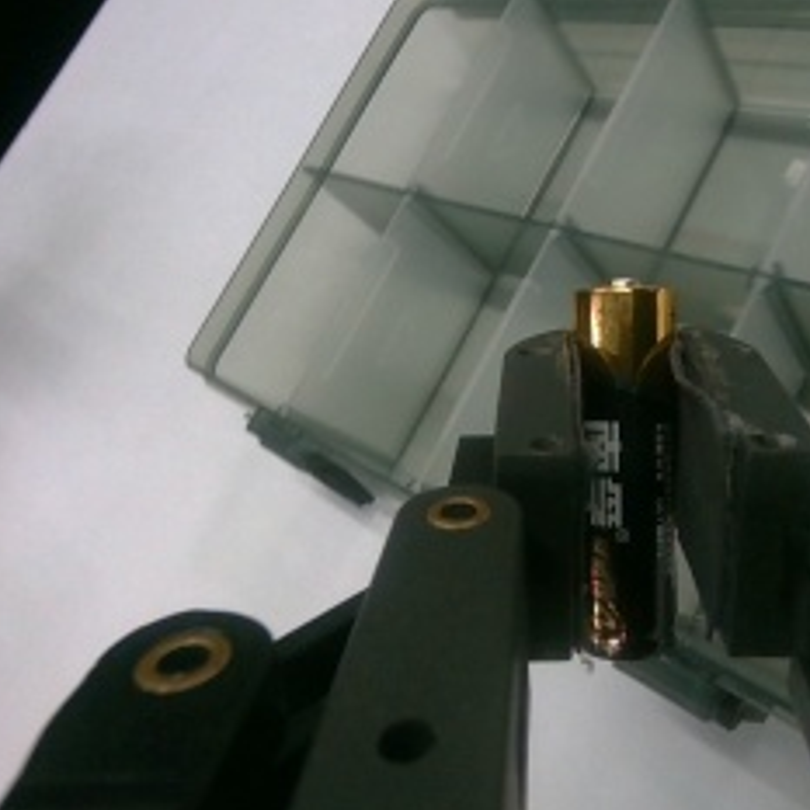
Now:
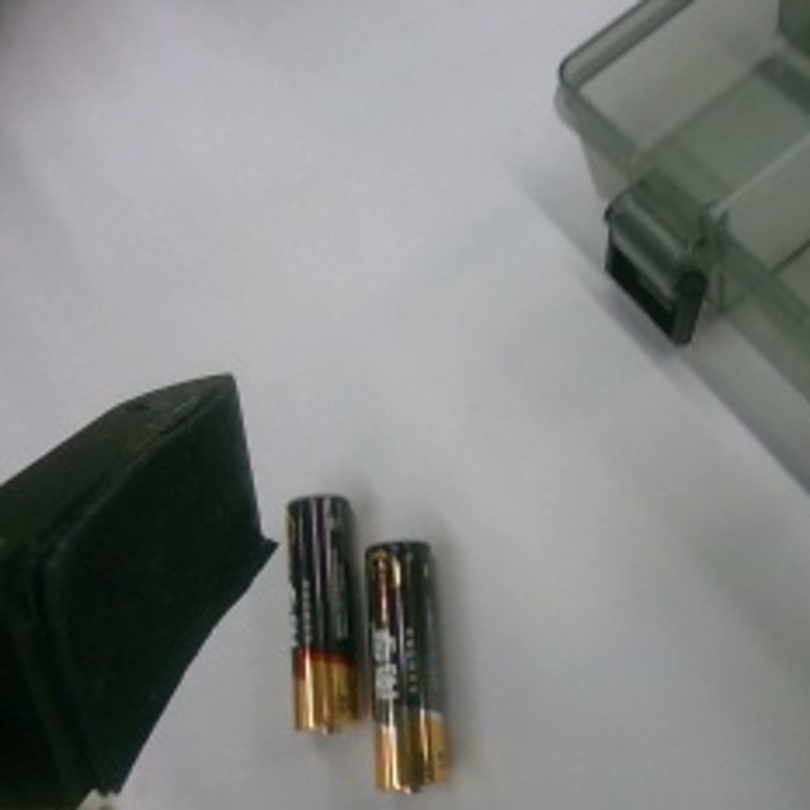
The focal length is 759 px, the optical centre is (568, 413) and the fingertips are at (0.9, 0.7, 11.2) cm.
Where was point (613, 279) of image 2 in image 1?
[310, 477]
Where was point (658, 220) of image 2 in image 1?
[272, 434]
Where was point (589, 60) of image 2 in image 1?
[210, 348]
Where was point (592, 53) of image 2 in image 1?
[208, 343]
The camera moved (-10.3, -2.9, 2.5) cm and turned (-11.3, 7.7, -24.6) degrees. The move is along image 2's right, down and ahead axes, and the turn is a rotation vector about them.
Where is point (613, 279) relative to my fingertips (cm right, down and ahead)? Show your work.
In image 1: (310, 477)
Lens distortion: small
With the camera's turn undone = (310, 477) rotated by (11.3, -7.7, 24.6) degrees = (217, 185)
Shift in x = 217 - 613 = -396 px
Pixels from centre = 217 - 568 = -351 px
Depth = (focal length * move right - pixels from centre * move ahead) / shift = (759 * (-10.3) - (-351) * 2.5) / (-396) = (-7817.7 - (-877.5)) / (-396) = -6940.2 / (-396) = 17.5 cm
Right of the camera = (x - centre x) * depth / focal length = (613 - 568) * 17.5 / 759 = 1.0 cm
Down from the camera = (y - centre y) * depth / focal length = (279 - 413) * 17.5 / 759 = -3.1 cm
From the fingertips = (right, down, depth) - fingertips = (1.0, -3.1, 17.5) - (0.9, 0.7, 11.2) = (0.1, -3.8, 6.3) cm
If I closed now, would that point be between the fingertips? no
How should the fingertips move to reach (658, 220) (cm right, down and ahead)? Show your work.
In image 1: (272, 434)
Lens distortion: small
With the camera's turn undone = (272, 434) rotated by (11.3, -7.7, 24.6) degrees = (192, 122)
Shift in x = 192 - 658 = -466 px
Pixels from centre = 192 - 568 = -376 px
Depth = (focal length * move right - pixels from centre * move ahead) / shift = (759 * (-10.3) - (-376) * 2.5) / (-466) = (-7817.7 - (-940)) / (-466) = -6877.7 / (-466) = 14.8 cm
Right of the camera = (x - centre x) * depth / focal length = (658 - 568) * 14.8 / 759 = 1.8 cm
Down from the camera = (y - centre y) * depth / focal length = (220 - 413) * 14.8 / 759 = -3.8 cm
From the fingertips = (right, down, depth) - fingertips = (1.8, -3.8, 14.8) - (0.9, 0.7, 11.2) = (0.9, -4.5, 3.6) cm
If I closed now, would that point be between the fingertips? no
